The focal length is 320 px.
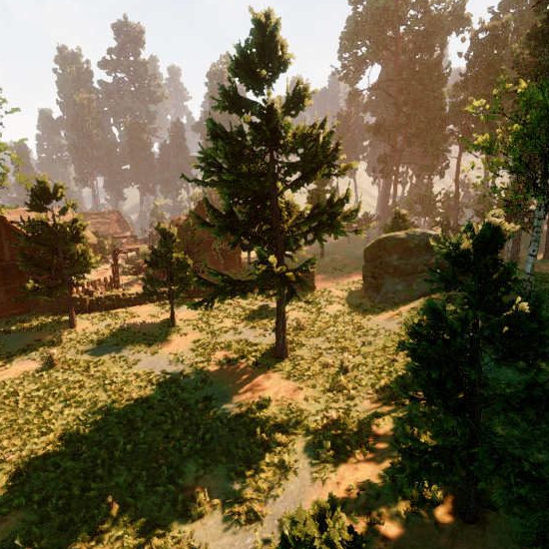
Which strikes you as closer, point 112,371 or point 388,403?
point 388,403

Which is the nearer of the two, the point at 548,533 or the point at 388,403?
the point at 548,533

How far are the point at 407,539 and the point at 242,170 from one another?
13.5 m

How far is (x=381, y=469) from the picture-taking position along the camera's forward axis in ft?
28.1

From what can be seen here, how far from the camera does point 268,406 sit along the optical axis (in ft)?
40.9

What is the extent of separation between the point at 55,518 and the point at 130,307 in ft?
51.4

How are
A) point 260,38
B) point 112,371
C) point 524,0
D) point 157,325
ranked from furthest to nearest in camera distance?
point 524,0, point 157,325, point 112,371, point 260,38

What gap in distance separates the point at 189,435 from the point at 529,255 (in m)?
17.5

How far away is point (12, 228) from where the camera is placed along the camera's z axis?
21.1 meters

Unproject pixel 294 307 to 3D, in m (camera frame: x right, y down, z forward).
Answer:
(1.45, 2.40, 23.04)

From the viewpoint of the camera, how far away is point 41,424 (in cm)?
1156

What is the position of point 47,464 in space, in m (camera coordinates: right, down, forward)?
(-7.27, 6.08, 10.02)

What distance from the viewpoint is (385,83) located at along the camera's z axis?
6199 centimetres

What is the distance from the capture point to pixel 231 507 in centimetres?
849

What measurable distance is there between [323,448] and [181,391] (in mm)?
6742

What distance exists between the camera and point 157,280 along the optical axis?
18.0 meters

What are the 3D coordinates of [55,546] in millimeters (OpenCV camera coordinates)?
(-5508, 6830, 7864)

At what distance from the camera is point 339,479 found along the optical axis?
333 inches

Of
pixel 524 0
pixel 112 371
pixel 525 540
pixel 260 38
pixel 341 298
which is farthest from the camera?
pixel 524 0

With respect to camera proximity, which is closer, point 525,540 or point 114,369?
point 525,540

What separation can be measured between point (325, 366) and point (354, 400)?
2.70 meters

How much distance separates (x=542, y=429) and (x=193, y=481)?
9.98m

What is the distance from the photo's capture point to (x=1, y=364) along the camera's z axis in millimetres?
14745
